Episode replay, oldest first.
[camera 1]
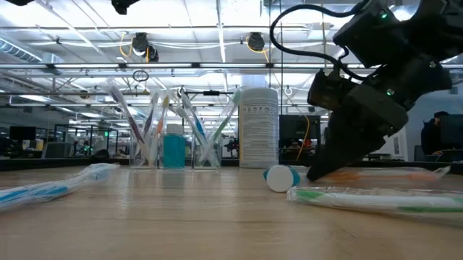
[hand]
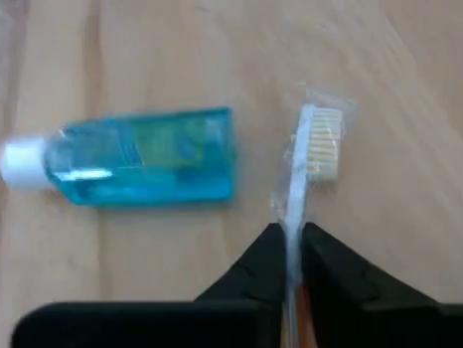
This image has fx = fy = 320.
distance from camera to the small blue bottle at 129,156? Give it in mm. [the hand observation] approximately 104 millimeters
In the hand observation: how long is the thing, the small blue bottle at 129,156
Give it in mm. approximately 83 millimeters
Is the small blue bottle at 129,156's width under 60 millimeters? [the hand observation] yep
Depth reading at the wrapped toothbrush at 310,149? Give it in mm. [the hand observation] approximately 109 millimeters
